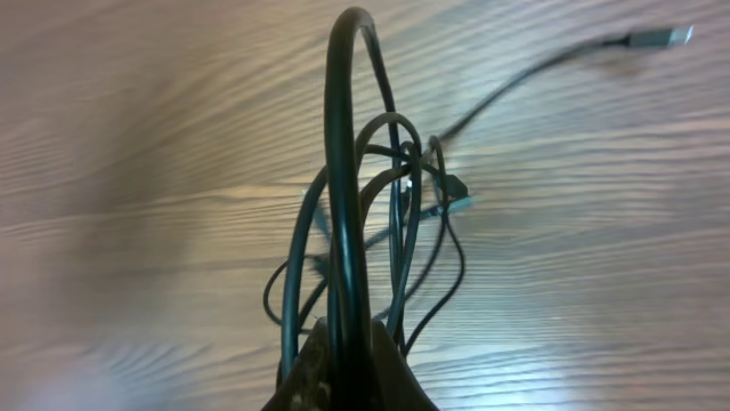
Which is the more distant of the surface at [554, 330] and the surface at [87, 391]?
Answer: the surface at [87, 391]
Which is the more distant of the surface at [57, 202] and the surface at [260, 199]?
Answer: the surface at [57, 202]
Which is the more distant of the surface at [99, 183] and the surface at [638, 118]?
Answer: the surface at [99, 183]
